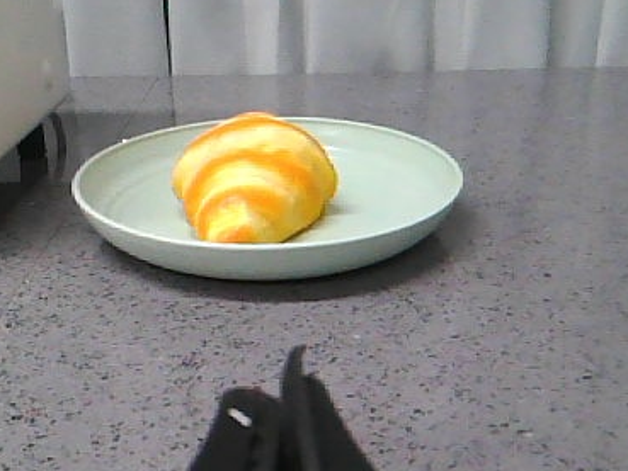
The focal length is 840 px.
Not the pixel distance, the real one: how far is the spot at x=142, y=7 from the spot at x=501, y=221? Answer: around 17.0 inches
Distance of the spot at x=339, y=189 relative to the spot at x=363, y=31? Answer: around 12.8 inches
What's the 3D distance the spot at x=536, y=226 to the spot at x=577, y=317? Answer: around 3.7 inches
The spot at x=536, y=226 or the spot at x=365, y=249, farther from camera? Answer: the spot at x=536, y=226
